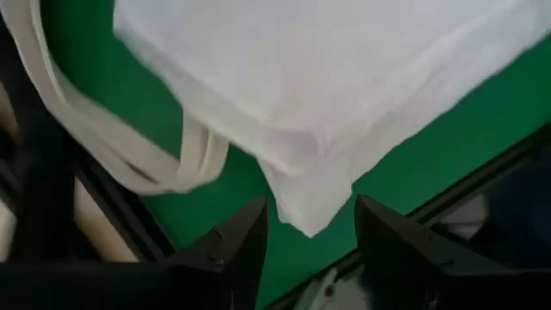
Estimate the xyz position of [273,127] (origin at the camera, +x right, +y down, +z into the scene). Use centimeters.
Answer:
(-0.3, -2.4, 21.7)

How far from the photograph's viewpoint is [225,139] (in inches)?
8.89

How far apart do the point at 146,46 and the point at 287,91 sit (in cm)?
11.0

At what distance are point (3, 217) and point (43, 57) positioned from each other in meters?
0.130

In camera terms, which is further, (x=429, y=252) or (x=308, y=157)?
(x=308, y=157)

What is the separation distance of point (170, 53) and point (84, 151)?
0.102 metres

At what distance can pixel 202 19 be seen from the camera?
207mm

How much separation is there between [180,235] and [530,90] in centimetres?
33.9

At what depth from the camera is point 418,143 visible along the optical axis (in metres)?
0.247

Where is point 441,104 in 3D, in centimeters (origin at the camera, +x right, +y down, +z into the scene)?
(13.8, -4.5, 23.3)

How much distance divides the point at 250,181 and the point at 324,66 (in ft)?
0.364

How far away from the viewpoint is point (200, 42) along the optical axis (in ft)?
0.683

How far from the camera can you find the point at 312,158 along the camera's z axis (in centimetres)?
21.7

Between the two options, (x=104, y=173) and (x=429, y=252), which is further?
(x=104, y=173)

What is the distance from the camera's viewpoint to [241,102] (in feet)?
0.703

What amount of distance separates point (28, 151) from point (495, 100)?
37.5 centimetres

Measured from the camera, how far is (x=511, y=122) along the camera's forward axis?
9.96 inches

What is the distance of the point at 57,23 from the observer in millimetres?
213

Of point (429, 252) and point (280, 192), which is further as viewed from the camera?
point (280, 192)

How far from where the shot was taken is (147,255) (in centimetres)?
22.5

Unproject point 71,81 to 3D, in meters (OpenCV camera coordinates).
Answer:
(-0.162, -0.060, 0.217)
